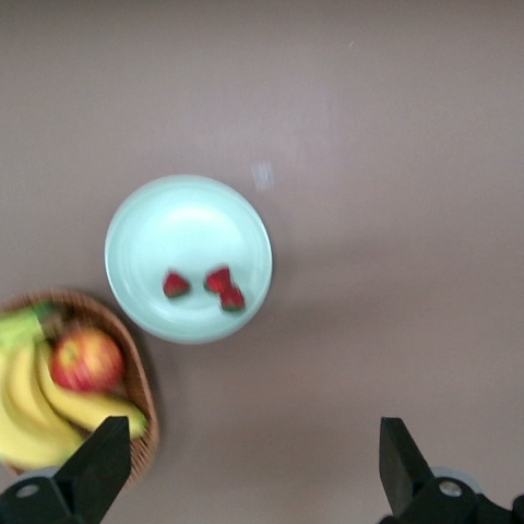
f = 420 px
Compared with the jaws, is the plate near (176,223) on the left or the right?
To bring the tool in line with the plate near (176,223), nudge it left.
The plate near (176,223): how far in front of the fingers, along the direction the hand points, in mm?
Looking down the gripper's axis, the fingertips are behind the plate near (176,223) by 363 mm.
